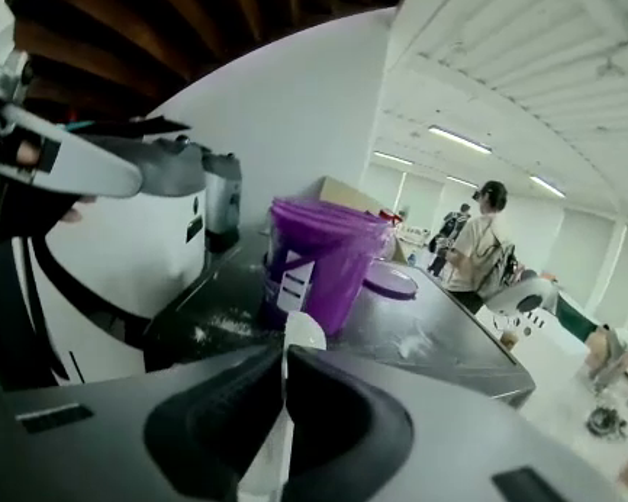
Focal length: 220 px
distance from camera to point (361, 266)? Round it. about 26 cm
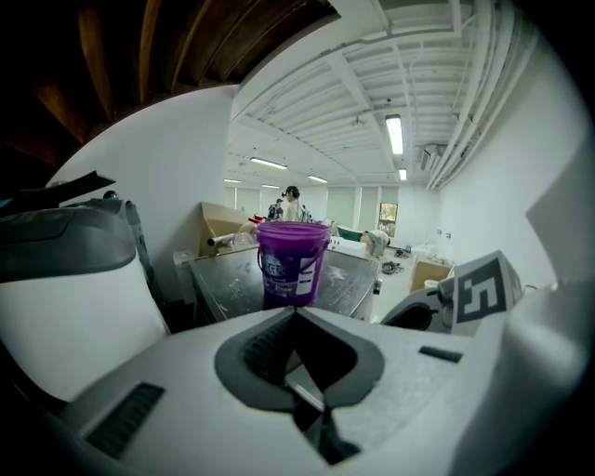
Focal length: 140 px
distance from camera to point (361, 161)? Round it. about 351 cm
